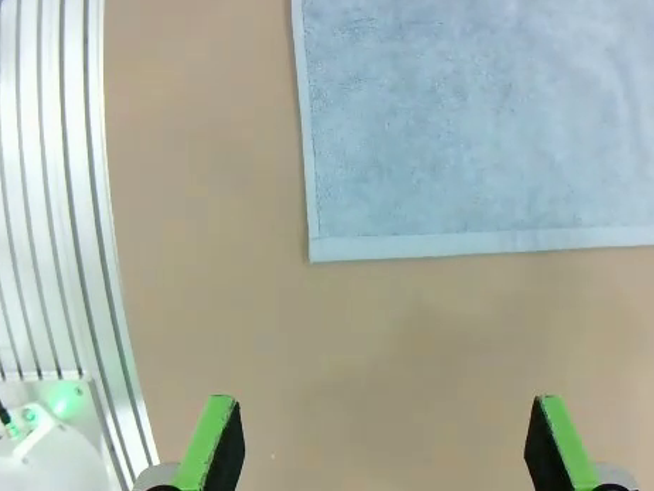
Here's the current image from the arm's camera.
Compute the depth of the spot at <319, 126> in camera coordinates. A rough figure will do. 37 centimeters.
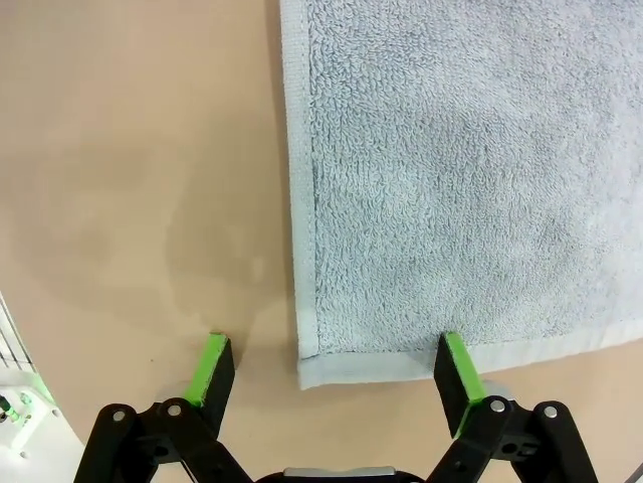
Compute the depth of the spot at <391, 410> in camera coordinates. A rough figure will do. 16 centimeters.
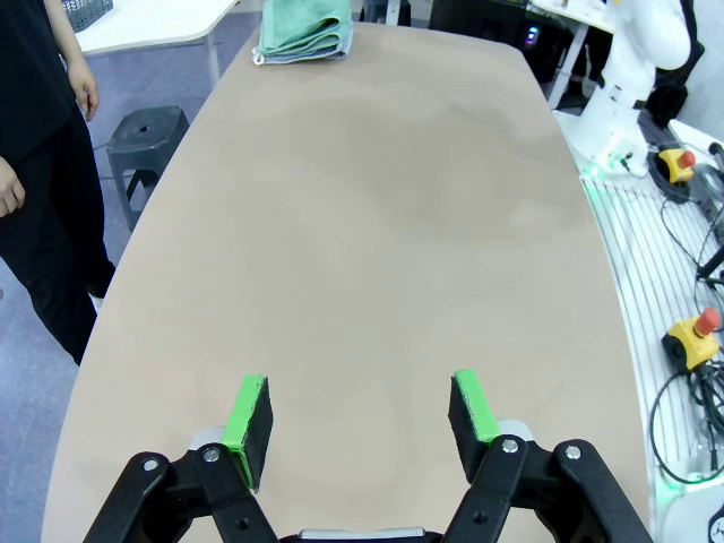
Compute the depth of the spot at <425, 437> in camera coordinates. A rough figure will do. 34 centimeters.
